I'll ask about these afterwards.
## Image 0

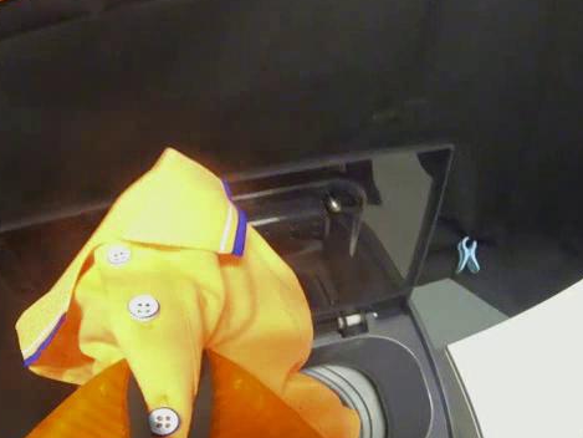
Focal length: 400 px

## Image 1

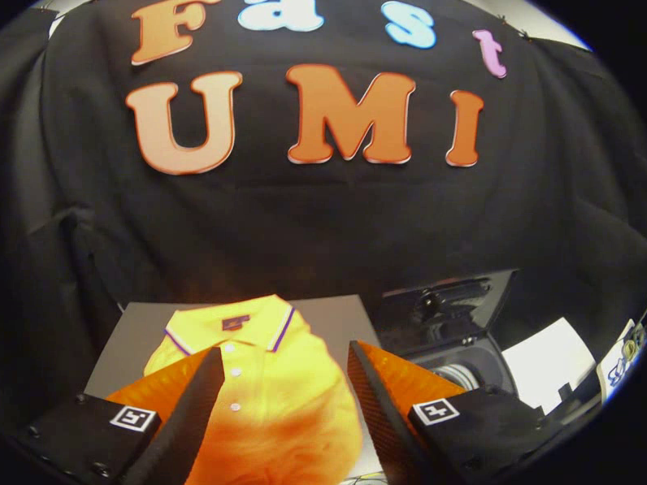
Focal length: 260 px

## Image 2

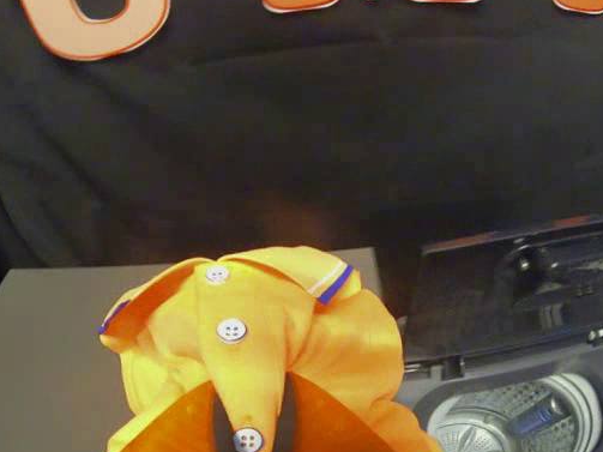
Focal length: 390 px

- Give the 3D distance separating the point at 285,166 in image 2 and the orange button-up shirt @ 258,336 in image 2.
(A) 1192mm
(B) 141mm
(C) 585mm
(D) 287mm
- C
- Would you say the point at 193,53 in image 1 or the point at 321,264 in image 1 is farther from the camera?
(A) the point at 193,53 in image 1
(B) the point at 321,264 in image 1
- B
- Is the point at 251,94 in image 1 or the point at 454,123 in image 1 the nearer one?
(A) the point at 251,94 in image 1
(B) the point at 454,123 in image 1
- A
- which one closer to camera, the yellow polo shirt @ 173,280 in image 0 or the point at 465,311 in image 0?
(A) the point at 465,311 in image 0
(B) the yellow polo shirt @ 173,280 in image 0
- B
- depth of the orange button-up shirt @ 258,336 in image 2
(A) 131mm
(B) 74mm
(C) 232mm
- A
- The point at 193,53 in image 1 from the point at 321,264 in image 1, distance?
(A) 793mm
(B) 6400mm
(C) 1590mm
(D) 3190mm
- A
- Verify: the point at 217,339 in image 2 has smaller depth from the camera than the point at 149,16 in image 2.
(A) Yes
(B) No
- A
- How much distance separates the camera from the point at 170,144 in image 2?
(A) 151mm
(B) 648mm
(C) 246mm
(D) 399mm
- B
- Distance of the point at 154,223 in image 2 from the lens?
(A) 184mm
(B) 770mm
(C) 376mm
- B
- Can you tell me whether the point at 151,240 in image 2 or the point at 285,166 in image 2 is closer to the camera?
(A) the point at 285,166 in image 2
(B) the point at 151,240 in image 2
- A
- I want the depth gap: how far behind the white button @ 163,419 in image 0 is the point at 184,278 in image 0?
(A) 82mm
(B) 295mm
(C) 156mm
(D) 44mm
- D
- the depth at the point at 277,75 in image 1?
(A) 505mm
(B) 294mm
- A
